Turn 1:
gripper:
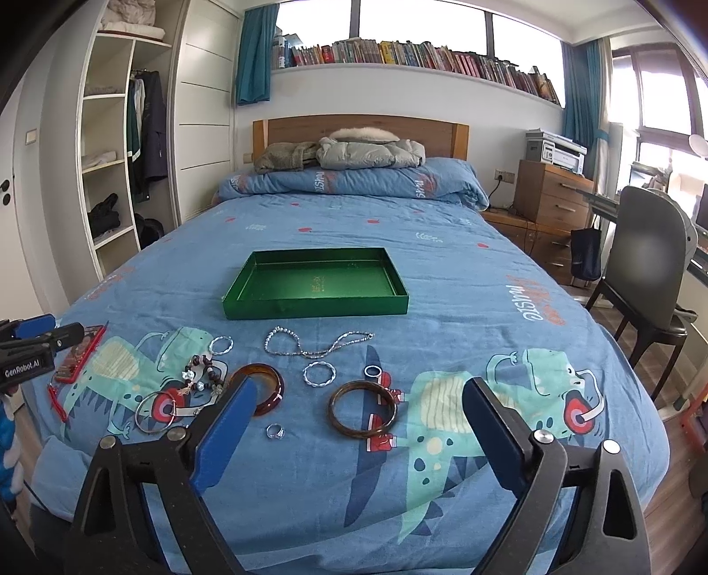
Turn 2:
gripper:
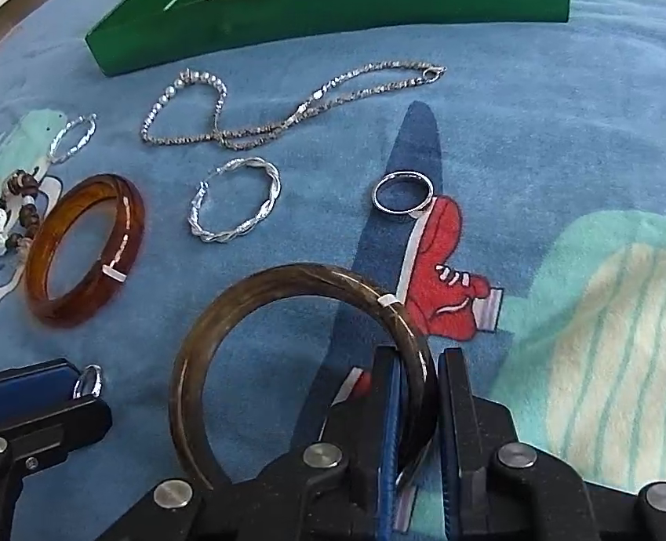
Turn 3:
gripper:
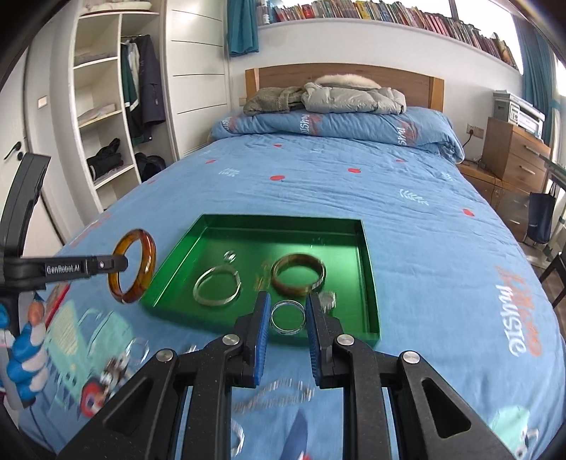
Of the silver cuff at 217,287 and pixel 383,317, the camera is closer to pixel 383,317.
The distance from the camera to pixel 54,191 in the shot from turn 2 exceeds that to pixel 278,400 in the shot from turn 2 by 10 cm.
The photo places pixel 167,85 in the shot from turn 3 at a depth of 100 cm.
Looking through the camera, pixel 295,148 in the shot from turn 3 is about 89 cm away.
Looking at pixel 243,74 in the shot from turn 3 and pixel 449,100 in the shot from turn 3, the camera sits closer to pixel 449,100 in the shot from turn 3.
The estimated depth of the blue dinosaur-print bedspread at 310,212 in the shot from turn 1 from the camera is 104 cm.
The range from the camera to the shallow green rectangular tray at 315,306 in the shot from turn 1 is 42 cm.
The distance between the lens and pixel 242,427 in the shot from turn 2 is 14 cm.
